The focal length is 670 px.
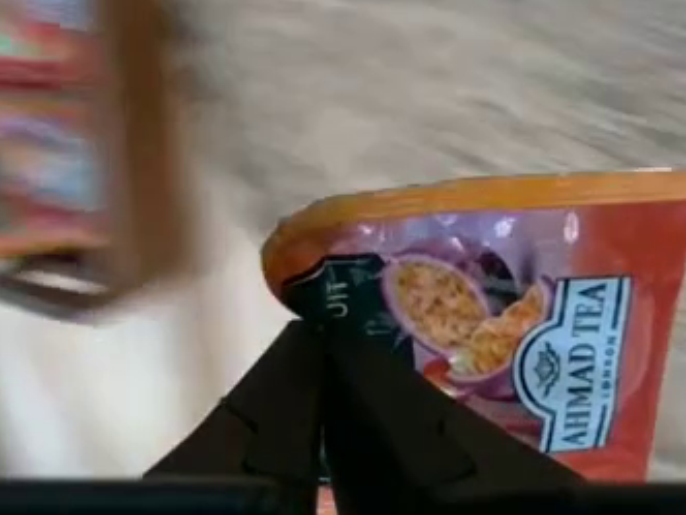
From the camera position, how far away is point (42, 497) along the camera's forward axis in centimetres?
3.4

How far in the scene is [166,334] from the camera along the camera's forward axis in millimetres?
315

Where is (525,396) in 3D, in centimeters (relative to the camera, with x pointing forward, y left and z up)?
(11.8, -3.0, -2.3)

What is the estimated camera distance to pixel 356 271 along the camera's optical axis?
4.09 inches

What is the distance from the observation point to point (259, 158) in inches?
10.05

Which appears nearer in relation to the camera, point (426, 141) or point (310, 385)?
point (310, 385)

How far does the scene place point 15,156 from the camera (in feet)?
0.800

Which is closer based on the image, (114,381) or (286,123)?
(286,123)

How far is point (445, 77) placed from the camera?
213mm

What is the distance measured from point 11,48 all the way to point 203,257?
11.4 cm

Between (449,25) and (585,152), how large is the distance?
55 mm

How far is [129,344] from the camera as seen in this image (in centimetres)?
33.0

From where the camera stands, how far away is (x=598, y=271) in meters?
0.112

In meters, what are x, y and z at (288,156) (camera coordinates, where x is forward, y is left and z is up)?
(0.247, 0.021, 0.038)

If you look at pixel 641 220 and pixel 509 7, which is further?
pixel 509 7

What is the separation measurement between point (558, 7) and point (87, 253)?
0.184 m

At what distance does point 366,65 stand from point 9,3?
0.414 feet

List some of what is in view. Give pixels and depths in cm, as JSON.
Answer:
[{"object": "red-orange tea sachet", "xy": [509, 323], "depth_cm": 11.2}]
